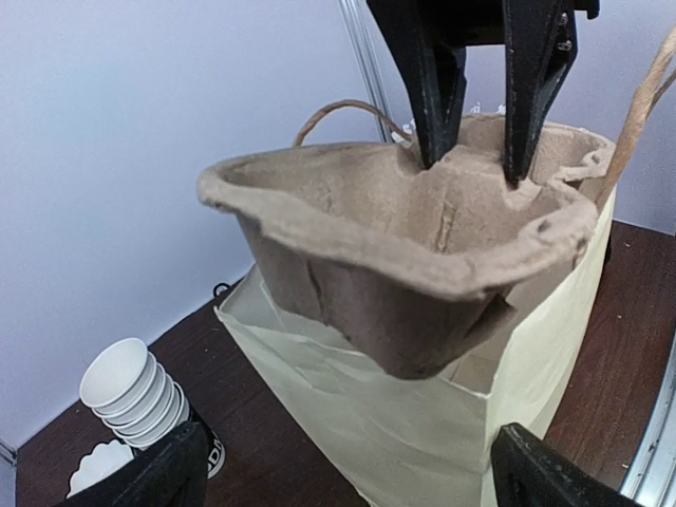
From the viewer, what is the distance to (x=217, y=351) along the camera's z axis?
542 mm

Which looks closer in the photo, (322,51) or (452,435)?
(452,435)

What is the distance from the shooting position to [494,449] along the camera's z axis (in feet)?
0.307

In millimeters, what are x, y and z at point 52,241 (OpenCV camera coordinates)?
(-523, -40, 480)

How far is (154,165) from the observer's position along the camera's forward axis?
1.885 ft

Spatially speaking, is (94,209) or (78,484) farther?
(94,209)

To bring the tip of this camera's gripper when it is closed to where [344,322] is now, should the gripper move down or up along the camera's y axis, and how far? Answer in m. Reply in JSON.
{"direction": "up", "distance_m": 0.039}

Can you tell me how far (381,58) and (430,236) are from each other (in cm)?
80.9

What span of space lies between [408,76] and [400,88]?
0.762 metres

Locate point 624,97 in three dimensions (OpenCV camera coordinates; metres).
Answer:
(0.457, -0.274, 0.419)

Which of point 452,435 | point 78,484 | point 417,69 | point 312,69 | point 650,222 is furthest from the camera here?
point 312,69

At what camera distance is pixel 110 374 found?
29.4 cm

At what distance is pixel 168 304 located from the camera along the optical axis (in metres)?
0.655

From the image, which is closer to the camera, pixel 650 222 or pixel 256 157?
pixel 256 157

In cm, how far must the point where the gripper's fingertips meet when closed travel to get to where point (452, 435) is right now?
3.0

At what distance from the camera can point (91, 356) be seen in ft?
1.850

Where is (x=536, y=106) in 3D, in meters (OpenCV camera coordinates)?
(0.065, -0.054, 0.102)

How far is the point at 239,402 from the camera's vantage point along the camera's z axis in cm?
43.9

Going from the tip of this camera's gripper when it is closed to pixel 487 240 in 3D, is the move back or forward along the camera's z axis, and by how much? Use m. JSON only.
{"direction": "forward", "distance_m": 0.024}

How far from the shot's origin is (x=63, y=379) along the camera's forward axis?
529 mm

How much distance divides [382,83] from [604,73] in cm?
53.5

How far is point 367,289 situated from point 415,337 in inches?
0.55

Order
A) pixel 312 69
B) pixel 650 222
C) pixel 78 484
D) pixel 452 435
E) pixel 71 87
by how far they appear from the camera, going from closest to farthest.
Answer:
pixel 452 435 → pixel 78 484 → pixel 71 87 → pixel 650 222 → pixel 312 69

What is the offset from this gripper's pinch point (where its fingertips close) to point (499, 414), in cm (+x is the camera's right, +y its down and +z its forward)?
(4.0, -1.2, -0.7)

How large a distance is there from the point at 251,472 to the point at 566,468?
1.234 ft

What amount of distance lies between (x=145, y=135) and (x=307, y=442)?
57.0 centimetres

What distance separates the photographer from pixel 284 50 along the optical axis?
2.193 feet
